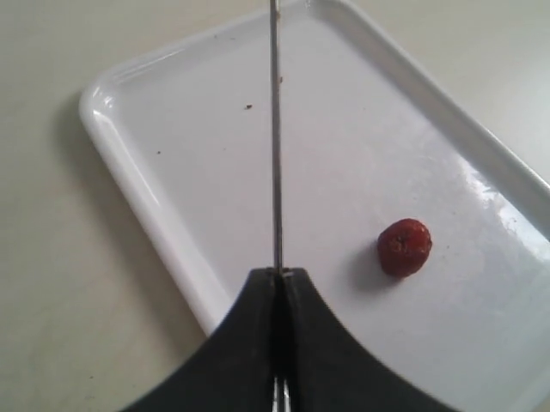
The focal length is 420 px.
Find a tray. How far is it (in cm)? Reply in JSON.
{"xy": [381, 150], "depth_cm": 24.8}
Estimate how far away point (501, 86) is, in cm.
28.6
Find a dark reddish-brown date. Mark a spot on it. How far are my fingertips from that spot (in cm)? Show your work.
Where the fingertips would meet: at (279, 299), depth ≈ 12.0 cm
Dark reddish-brown date: at (404, 246), depth ≈ 19.7 cm
Forward = object depth - fingertip depth = 19.7 - 12.0 = 7.7 cm
Right of the fingertips ≈ 5.9 cm
Down from the fingertips ≈ -0.4 cm
Straight-line distance = √(forward² + right² + down²) = √(7.7² + 5.9² + (-0.4)²) = 9.7 cm
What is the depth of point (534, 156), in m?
0.26
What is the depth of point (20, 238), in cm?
20.3
